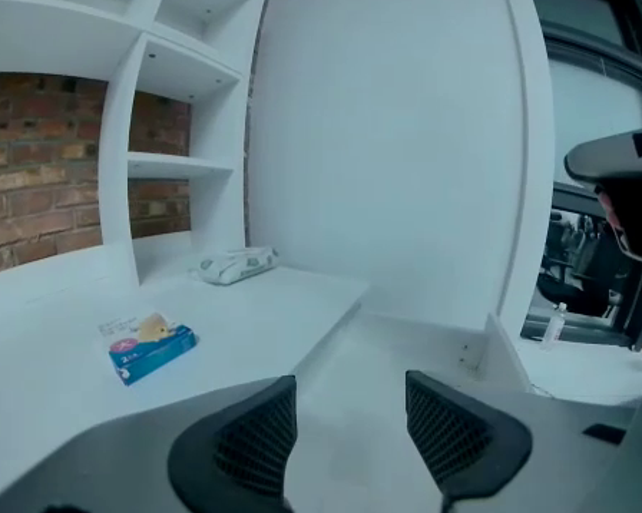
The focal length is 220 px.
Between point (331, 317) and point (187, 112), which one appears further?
point (187, 112)

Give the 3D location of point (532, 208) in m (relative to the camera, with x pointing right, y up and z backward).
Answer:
(0.597, 0.154, -0.448)

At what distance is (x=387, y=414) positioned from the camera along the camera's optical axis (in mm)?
242

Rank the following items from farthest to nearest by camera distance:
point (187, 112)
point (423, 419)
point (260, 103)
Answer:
point (260, 103)
point (187, 112)
point (423, 419)

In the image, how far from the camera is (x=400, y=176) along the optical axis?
633 mm

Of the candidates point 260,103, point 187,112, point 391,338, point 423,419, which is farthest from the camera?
point 260,103

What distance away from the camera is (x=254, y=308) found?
11.97 inches

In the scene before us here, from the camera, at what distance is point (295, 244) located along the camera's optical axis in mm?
855

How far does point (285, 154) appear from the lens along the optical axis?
0.808m

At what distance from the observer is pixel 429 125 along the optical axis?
1.843 ft

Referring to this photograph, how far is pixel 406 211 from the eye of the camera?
644mm

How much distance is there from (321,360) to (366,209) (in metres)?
0.519

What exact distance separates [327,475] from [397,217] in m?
0.658

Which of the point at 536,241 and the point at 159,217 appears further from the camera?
the point at 159,217

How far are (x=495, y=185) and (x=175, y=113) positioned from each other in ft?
3.313

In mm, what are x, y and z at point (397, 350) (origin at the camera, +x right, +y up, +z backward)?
(145, -180, -372)

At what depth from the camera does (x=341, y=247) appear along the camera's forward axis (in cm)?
76.8

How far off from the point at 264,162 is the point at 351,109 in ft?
1.320

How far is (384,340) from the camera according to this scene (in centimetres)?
38.5

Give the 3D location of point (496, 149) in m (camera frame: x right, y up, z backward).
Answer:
(0.502, 0.328, -0.484)

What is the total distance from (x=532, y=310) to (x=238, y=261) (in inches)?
45.69

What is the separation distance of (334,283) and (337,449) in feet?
0.928

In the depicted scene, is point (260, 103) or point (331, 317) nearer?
point (331, 317)
